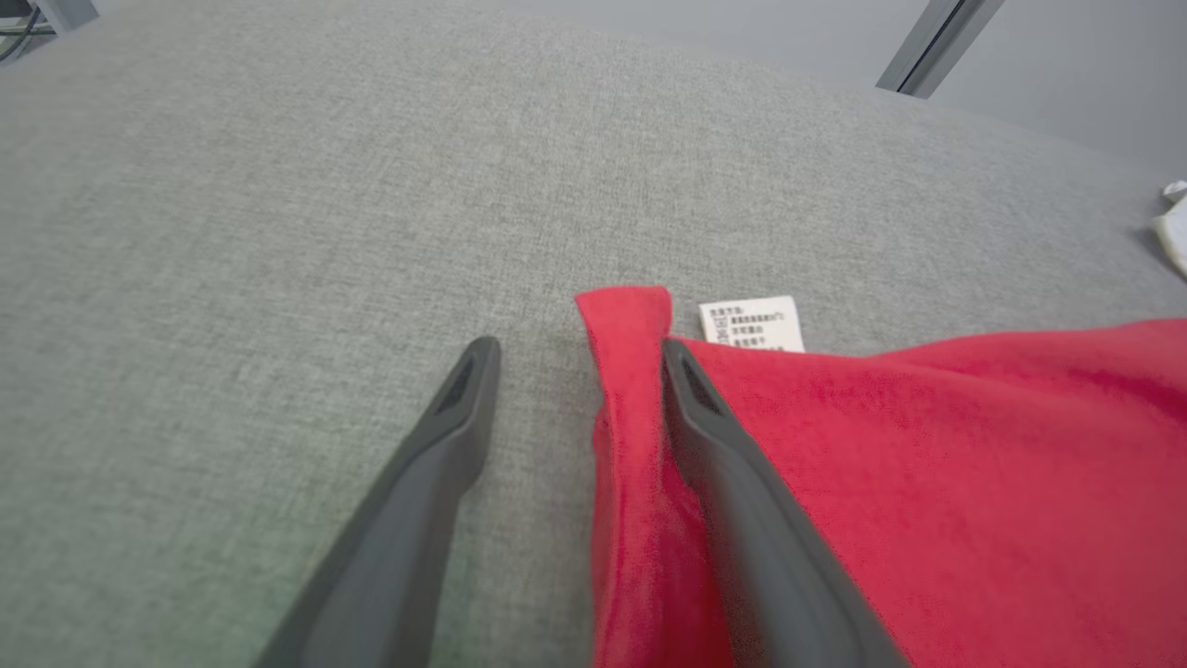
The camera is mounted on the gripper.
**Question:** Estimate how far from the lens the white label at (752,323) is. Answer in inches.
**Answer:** Approximately 4.9 inches.

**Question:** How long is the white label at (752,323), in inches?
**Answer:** It comes to about 1.1 inches.

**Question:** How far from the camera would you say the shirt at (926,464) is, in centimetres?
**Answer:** I'd say 10.3 centimetres.

